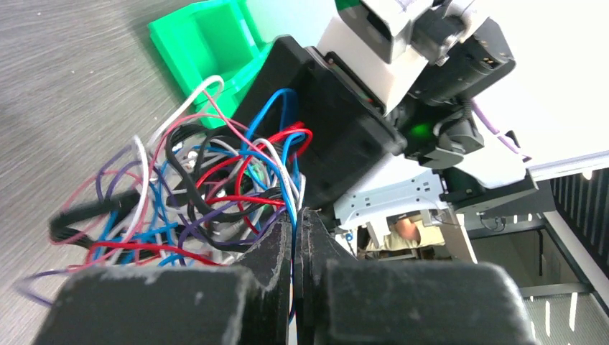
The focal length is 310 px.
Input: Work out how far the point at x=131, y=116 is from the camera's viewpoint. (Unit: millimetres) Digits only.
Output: 381
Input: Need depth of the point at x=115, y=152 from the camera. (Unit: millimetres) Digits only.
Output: 349
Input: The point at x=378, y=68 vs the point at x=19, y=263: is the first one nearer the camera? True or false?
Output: True
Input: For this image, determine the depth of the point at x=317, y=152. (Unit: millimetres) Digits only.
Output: 181
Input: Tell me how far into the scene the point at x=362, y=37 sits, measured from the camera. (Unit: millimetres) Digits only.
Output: 163
